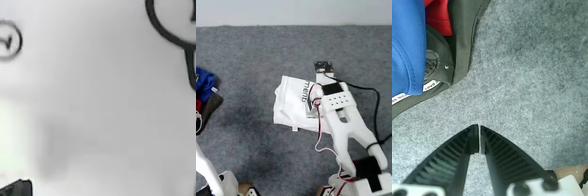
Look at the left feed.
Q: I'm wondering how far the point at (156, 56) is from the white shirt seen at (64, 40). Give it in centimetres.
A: ~3.5 centimetres
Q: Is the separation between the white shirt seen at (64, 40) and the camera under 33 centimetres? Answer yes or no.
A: Yes
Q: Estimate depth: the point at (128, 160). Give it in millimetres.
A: Estimated at 170 millimetres.
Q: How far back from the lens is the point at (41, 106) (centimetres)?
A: That's 16.2 centimetres.
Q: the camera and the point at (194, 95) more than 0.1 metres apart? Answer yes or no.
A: Yes
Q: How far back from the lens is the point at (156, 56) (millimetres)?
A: The depth is 160 millimetres.
